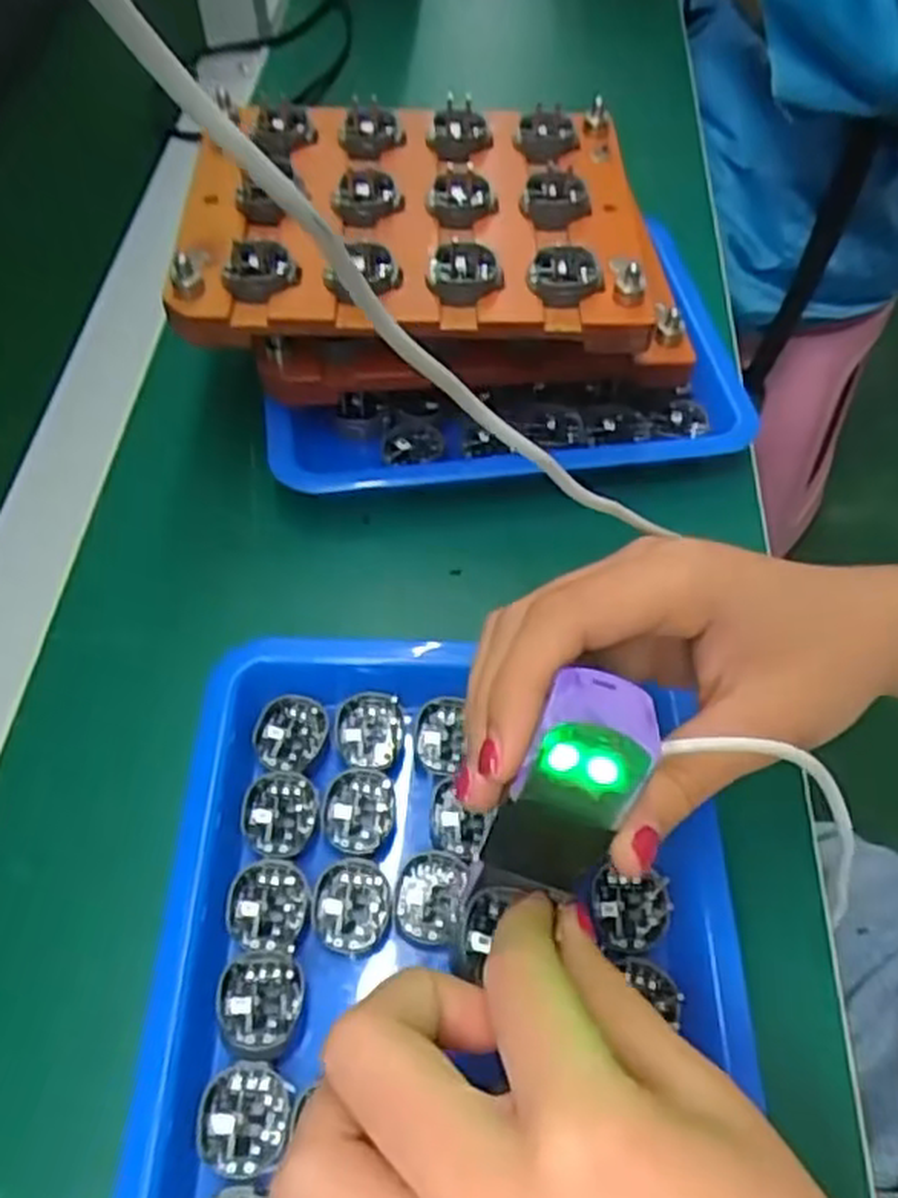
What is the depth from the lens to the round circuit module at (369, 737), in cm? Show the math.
Edge pixels: (370, 692), (370, 769)
Real size parallel to the image plane ≈ 2.8 cm
Apparent size = 769 − 692 = 77 px
Focal length ≈ 880 px
Distance from the camera = focal length × real size ÷ apparent size = 880 × 2.8 ÷ 77 = 32.0 cm
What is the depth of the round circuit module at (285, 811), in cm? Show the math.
Edge pixels: (280, 772), (280, 858)
Real size parallel to the image plane ≈ 2.9 cm
Apparent size = 858 − 772 = 86 px
Distance from the camera = focal length × real size ÷ apparent size = 880 × 2.9 ÷ 86 = 29.7 cm
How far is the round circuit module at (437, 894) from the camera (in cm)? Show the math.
Edge pixels: (433, 851), (433, 949)
Real size parallel to the image plane ≈ 3.2 cm
Apparent size = 949 − 851 = 98 px
Distance from the camera = focal length × real size ÷ apparent size = 880 × 3.2 ÷ 98 = 28.7 cm
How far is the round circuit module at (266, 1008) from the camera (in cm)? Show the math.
Edge pixels: (260, 955), (260, 1060)
Real size parallel to the image plane ≈ 3.2 cm
Apparent size = 1060 − 955 = 105 px
Distance from the camera = focal length × real size ÷ apparent size = 880 × 3.2 ÷ 105 = 26.8 cm
